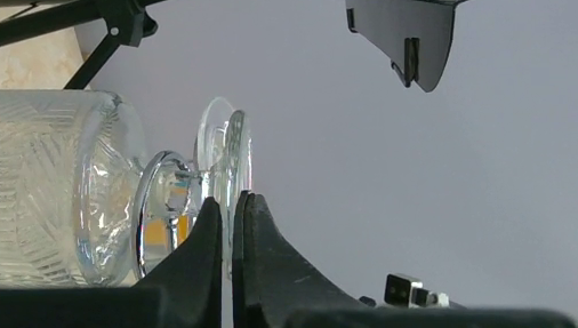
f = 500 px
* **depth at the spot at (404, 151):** 90.0cm
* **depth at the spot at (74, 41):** 81.2cm
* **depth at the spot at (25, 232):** 11.7cm
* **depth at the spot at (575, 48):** 83.6cm
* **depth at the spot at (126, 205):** 13.1cm
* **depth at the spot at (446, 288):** 95.0cm
